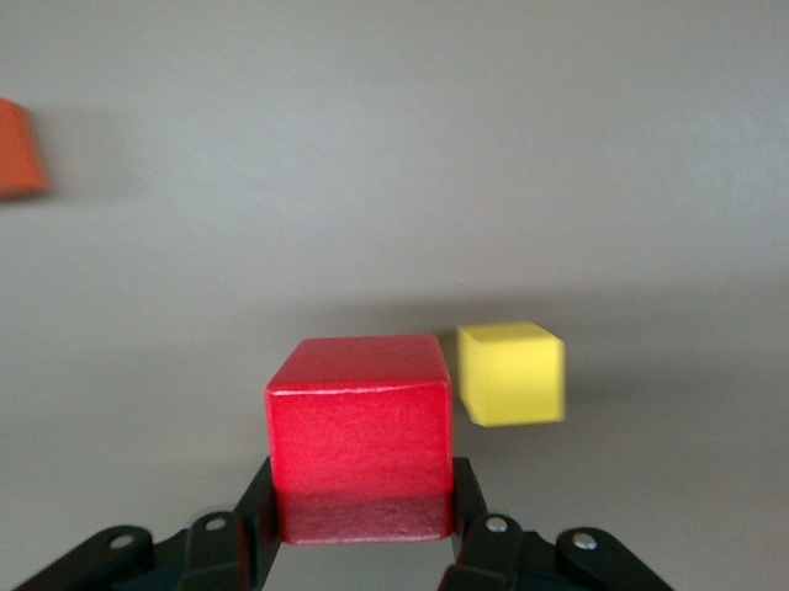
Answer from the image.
(1) Which of the orange cube at pixel (20,148) or the red block at pixel (358,425) could a straight wire from the camera reach only using the longer length?
Solution: The orange cube.
(2) Suppose a light puff of air blows the orange cube at pixel (20,148) slightly toward the camera's left. Do the orange cube at pixel (20,148) and the yellow cube at pixel (513,371) end up closer together or further apart?
Solution: Further apart.
(3) If a banner gradually covered the image from the top down, which of the orange cube at pixel (20,148) or the yellow cube at pixel (513,371) would be hidden first?
Solution: The orange cube.
(4) Suppose this photo were printed on window glass so it reads correctly from indoors. Seen from outdoors, is the orange cube at pixel (20,148) to the left or right of the red block at pixel (358,425)?
Solution: Right.
(5) In a pixel editor, which arrow, left or right, would you hold to drag a marker placed on the yellow cube at pixel (513,371) over to the red block at pixel (358,425)?
Solution: Left.
